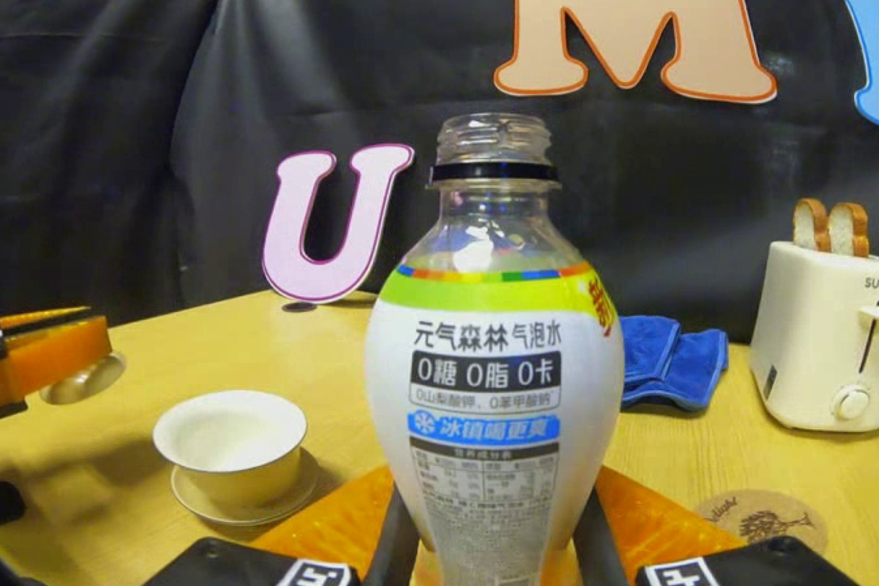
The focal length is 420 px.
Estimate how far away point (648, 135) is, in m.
0.50
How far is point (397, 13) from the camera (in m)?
0.58
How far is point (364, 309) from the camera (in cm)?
67.8
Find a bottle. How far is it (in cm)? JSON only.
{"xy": [496, 362], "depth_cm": 7.3}
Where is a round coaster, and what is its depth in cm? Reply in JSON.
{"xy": [763, 514], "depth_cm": 19.2}
